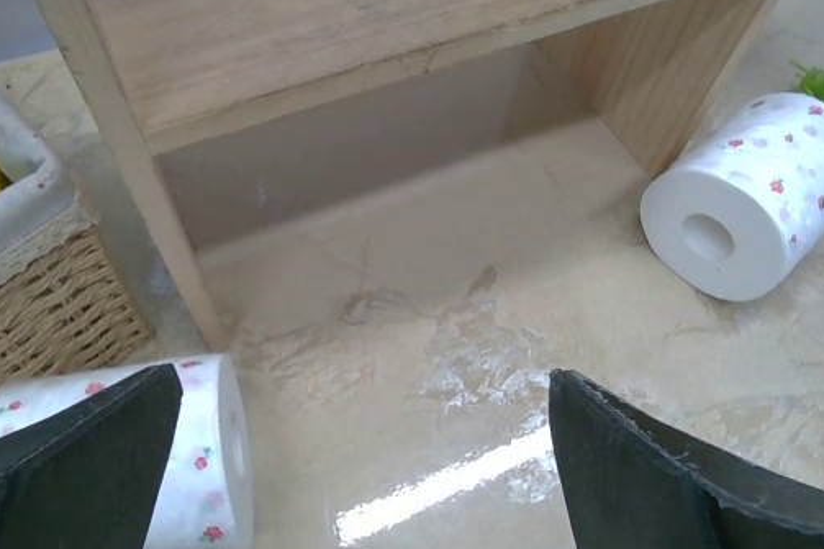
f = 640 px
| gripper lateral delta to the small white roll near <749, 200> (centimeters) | 23.5 right |
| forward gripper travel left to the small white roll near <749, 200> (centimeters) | 22.5 |
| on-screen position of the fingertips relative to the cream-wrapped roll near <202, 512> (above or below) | above |
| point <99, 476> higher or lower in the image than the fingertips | lower |
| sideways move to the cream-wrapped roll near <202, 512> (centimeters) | 8.6 left |
